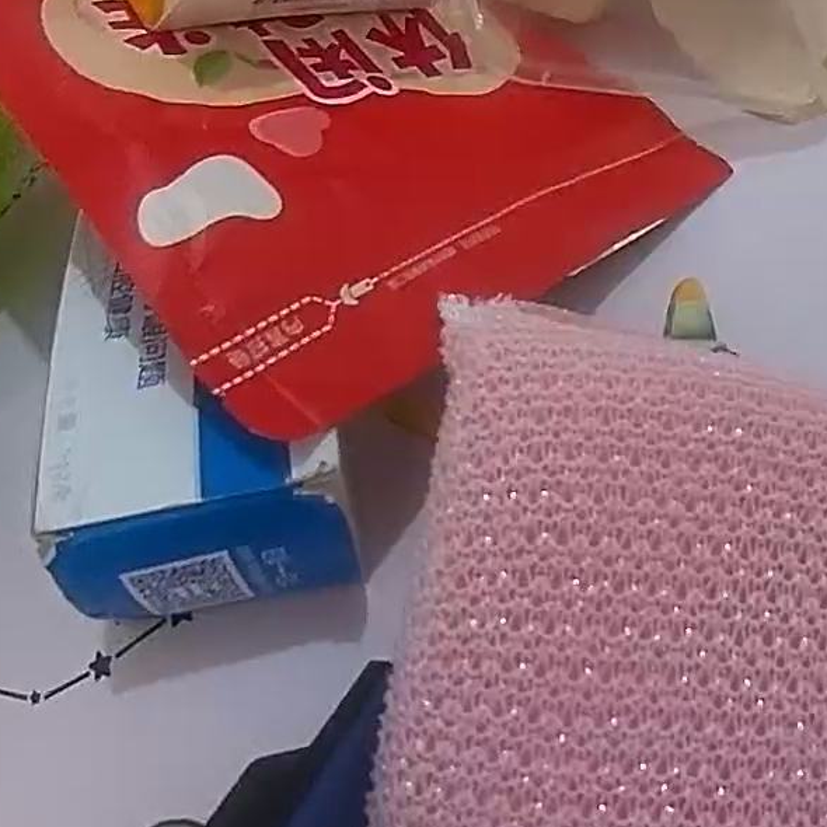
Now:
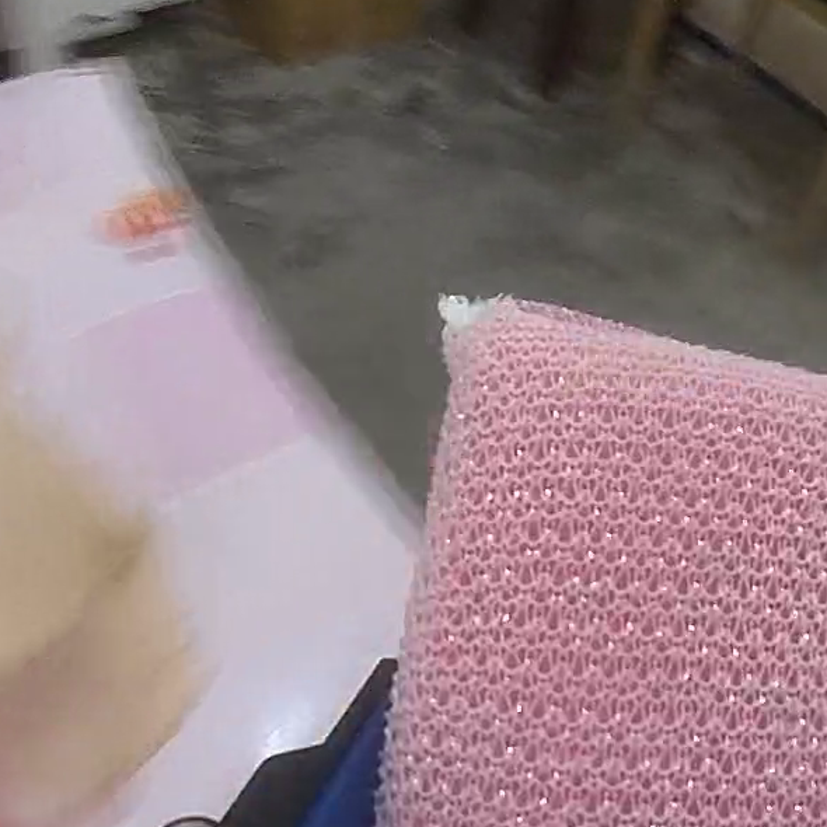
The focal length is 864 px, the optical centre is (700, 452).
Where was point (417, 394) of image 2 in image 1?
hidden
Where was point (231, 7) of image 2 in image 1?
out of view
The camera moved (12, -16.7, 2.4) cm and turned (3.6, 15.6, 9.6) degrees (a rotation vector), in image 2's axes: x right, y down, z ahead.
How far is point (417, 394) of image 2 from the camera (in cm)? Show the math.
Match in image 1: hidden, so can't triangulate
Estimated depth ≈ 90.2 cm
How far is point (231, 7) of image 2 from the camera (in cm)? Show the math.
Match in image 1: out of view, so can't triangulate
Estimated depth ≈ 122.5 cm
